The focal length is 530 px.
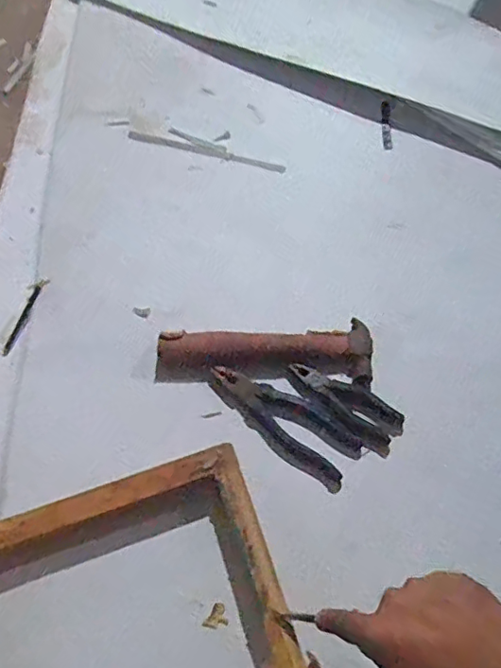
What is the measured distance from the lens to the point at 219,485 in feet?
1.80

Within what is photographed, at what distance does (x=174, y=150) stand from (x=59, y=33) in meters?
0.41

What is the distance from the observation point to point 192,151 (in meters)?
0.84

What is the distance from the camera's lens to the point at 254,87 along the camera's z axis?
0.85m

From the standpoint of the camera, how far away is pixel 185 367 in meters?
0.64

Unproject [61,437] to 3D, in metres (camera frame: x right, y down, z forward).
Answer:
(-0.225, 0.123, 0.633)

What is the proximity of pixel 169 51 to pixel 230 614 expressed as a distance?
33.27 inches

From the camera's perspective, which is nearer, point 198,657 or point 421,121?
point 198,657

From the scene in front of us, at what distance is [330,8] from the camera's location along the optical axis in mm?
945

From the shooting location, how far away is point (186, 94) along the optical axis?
865mm

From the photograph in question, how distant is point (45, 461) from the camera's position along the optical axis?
0.62m

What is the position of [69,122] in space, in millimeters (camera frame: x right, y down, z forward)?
(-286, -334, 839)

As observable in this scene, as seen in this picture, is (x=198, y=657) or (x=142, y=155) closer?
(x=198, y=657)

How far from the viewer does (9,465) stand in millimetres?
613

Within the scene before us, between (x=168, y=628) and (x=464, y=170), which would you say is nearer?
(x=168, y=628)

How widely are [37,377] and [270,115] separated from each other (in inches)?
20.80

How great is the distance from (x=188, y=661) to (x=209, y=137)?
2.321ft

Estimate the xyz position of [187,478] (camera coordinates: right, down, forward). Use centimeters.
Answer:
(-6.5, 14.9, 54.9)

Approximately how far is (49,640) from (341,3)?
1036 millimetres

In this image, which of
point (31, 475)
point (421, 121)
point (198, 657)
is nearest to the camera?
point (198, 657)

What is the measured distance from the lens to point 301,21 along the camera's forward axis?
39.10 inches

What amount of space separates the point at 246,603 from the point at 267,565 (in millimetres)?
47

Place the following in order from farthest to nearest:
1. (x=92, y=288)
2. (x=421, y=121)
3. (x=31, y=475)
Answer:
(x=421, y=121) → (x=92, y=288) → (x=31, y=475)
